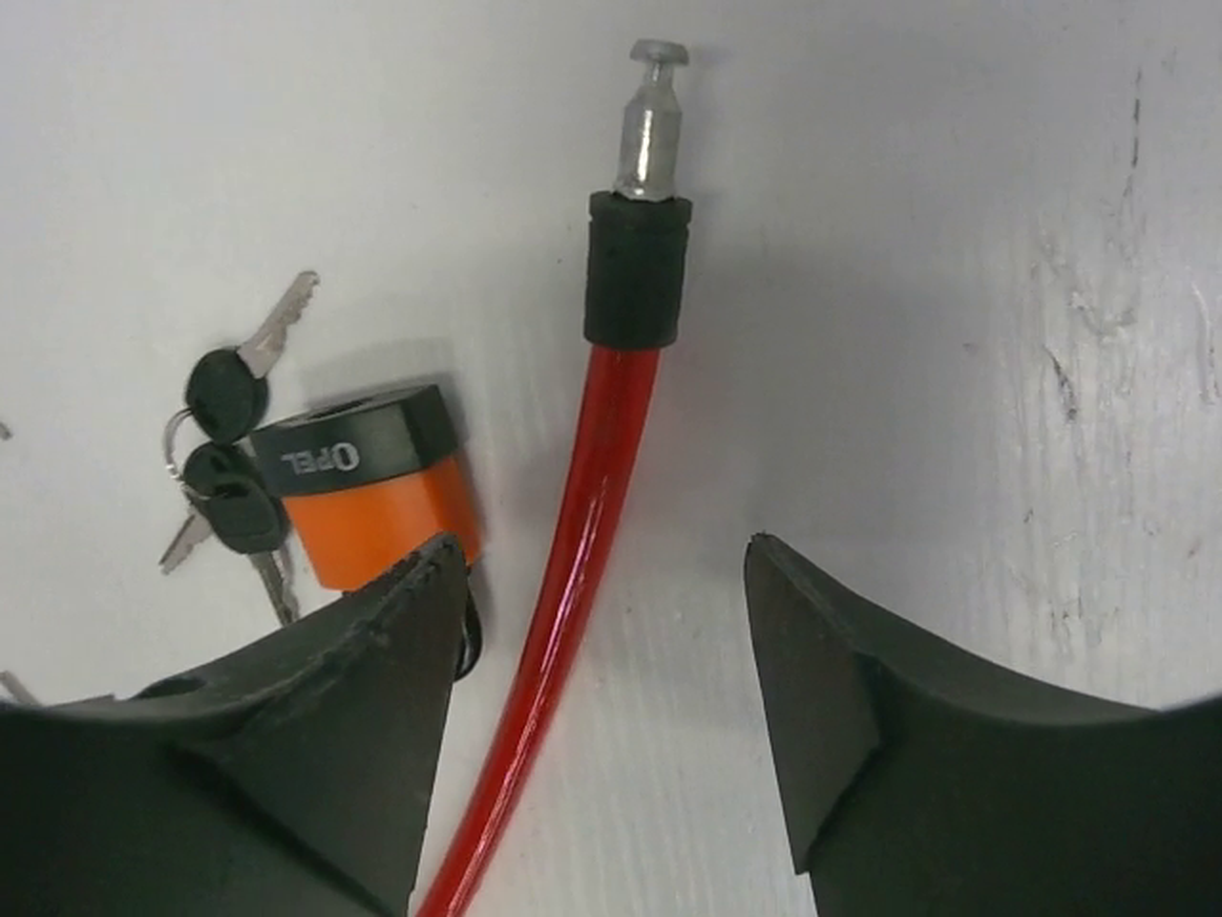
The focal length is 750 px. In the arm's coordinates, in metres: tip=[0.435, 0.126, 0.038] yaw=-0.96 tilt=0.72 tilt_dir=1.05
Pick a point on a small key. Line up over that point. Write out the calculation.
Small key: pixel (226, 383)
Where the gripper would land: (634, 526)
Gap right in the picture ≈ -0.108 m
Gap up in the picture ≈ 0.028 m
Picture right, in the arm's axes = (cos(yaw), sin(yaw)) = (cos(-0.96), sin(-0.96)) = (0.574, -0.819)
Picture up, in the arm's axes = (-sin(yaw), cos(yaw)) = (0.819, 0.574)
Move = gap right × picture right + gap up × picture up = -0.108 × (0.574, -0.819) + 0.028 × (0.819, 0.574) = (-0.039, 0.105) m
Goal = tip + move = (0.435, 0.126) + (-0.039, 0.105) = (0.396, 0.231) m
Distance to move = √((-0.039)² + 0.105²) = 0.112 m
Already lined up (within 0.02 m)? 0.112 ≥ 0.02, so no
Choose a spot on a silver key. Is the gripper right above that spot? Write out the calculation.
Silver key: pixel (260, 348)
Where the gripper would land: (634, 526)
Gap right in the picture ≈ -0.099 m
Gap up in the picture ≈ 0.036 m
Picture right, in the arm's axes = (cos(yaw), sin(yaw)) = (cos(-0.96), sin(-0.96)) = (0.574, -0.819)
Picture up, in the arm's axes = (-sin(yaw), cos(yaw)) = (0.819, 0.574)
Move = gap right × picture right + gap up × picture up = -0.099 × (0.574, -0.819) + 0.036 × (0.819, 0.574) = (-0.027, 0.102) m
Goal = tip + move = (0.435, 0.126) + (-0.027, 0.102) = (0.408, 0.228) m
Distance to move = √((-0.027)² + 0.102²) = 0.106 m
Lined up (within 0.02 m)? 0.106 ≥ 0.02, so no
